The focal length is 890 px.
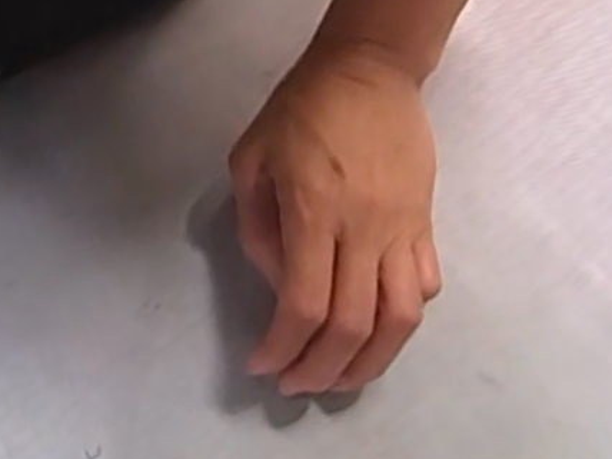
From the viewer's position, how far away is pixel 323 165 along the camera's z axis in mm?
329

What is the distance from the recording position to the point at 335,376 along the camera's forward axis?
1.093 ft

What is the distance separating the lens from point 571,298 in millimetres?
363

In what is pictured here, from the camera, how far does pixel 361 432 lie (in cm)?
34.4

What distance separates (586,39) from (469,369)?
0.159 m

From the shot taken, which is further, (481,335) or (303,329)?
(481,335)

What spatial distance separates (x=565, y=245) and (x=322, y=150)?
0.379ft

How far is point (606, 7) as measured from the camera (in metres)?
0.403

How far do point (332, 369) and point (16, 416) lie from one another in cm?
12.9

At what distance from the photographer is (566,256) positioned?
0.370m

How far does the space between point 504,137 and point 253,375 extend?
5.85 inches

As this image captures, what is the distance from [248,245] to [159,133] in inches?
2.78

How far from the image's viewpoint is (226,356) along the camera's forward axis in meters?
0.356

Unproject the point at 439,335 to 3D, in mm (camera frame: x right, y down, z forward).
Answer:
(54, 43, 359)

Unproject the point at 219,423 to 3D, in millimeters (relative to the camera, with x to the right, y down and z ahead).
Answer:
(-34, 77, 348)

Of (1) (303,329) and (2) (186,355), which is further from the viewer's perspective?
(2) (186,355)

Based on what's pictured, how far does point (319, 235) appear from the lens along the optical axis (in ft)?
1.062

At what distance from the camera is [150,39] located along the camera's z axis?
0.403 meters

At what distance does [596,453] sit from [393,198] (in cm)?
12.7

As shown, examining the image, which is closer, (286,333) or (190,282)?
(286,333)

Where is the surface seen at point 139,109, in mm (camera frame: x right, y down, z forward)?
(-73, -52, 393)
